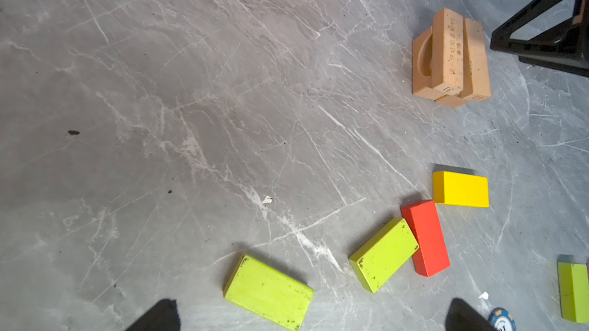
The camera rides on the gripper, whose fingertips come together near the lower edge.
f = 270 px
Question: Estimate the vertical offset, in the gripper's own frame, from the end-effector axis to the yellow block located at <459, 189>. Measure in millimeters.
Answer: For the arm to point straight at the yellow block located at <459, 189>, its up/down shift in the gripper frame is 62 mm down.

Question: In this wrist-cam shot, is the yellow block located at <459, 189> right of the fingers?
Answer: yes

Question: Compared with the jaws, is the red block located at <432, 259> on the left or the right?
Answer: My answer: right.

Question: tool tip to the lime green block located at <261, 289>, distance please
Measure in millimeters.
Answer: It's 114 mm.

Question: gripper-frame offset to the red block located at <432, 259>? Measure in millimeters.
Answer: Using the gripper's own axes, the move from the fingertips to the red block located at <432, 259> is 112 mm right, 103 mm down and 123 mm forward.

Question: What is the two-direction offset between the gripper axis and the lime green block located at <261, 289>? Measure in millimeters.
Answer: Move the gripper 35 mm left and 79 mm down.

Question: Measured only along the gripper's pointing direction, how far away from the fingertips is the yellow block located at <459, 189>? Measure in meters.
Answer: Around 0.170 m forward.

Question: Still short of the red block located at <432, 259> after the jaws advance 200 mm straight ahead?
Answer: no

